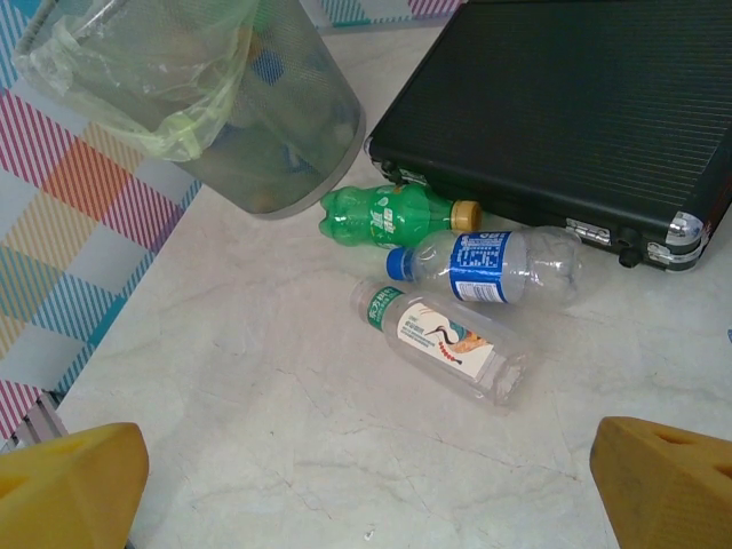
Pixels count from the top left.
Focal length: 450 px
Quick one: lateral offset from the jaws to the case?
Answer: Right by 16.3 cm.
Robot, how far forward along the gripper's axis is the case from your fingertips?
Answer: ~30.6 cm.
Measure how far the case sits above or below the gripper's centerline in the wrist view.
Answer: Up by 4.0 cm.
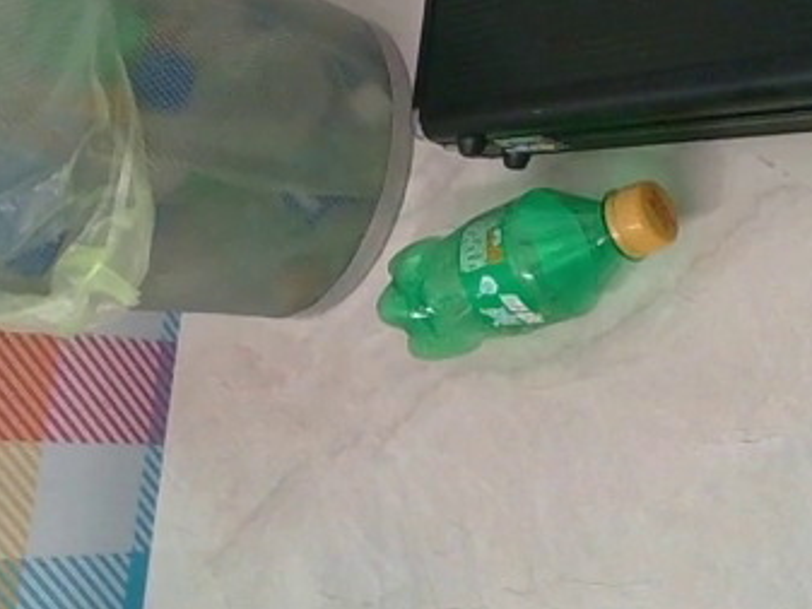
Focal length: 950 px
Quick one: lateral offset from the jaws to the bin seen at (227, 145)?
Answer: Left by 11.0 cm.
Robot, how far forward along the gripper's axis is the bin seen at (227, 145) from your fingertips?
Answer: ~38.1 cm.
